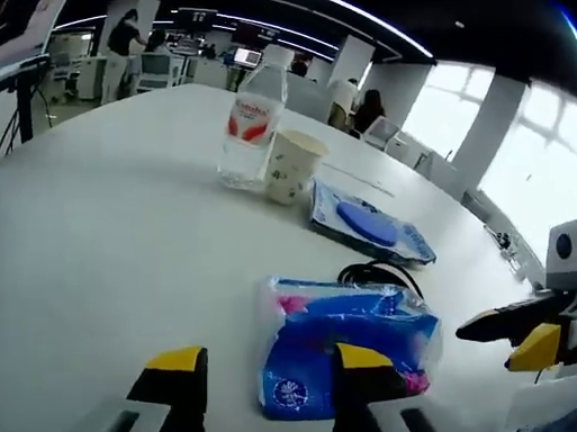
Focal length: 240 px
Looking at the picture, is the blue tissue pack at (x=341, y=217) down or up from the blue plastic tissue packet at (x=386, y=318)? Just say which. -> up
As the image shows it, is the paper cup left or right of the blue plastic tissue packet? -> left
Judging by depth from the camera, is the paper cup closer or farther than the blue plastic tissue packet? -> farther
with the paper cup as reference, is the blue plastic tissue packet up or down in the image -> down
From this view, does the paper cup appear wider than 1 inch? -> yes
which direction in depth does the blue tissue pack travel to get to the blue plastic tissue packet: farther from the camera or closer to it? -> closer
